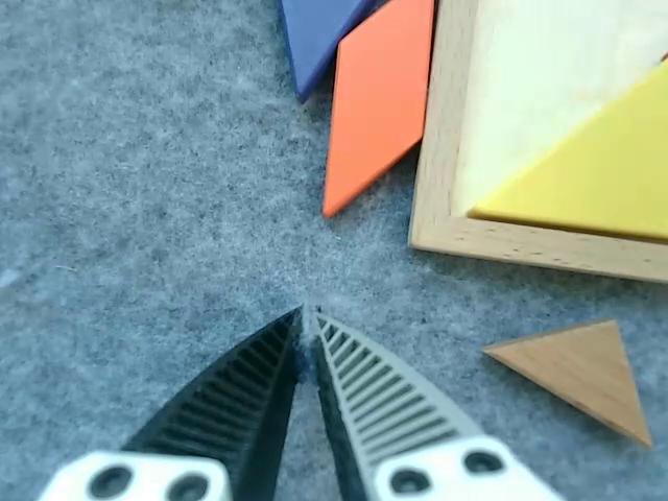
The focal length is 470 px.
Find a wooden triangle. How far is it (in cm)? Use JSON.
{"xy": [574, 365], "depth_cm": 11.8}
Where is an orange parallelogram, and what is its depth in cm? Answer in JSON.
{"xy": [381, 99], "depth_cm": 12.4}
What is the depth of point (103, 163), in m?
0.136
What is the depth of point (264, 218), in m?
0.133
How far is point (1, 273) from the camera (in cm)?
13.6
